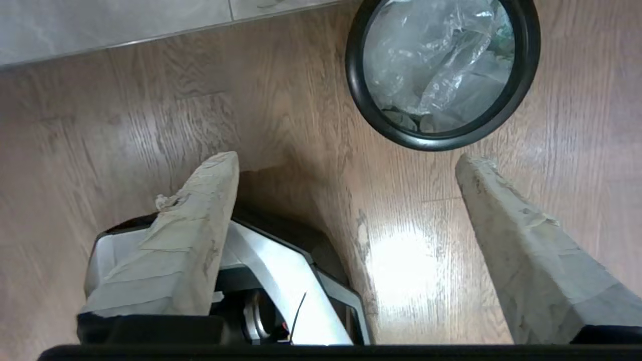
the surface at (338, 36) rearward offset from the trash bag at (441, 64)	12 inches
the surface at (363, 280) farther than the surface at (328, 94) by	5 inches
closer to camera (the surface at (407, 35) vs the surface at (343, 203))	the surface at (407, 35)
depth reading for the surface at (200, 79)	28 inches
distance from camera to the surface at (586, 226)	28 inches
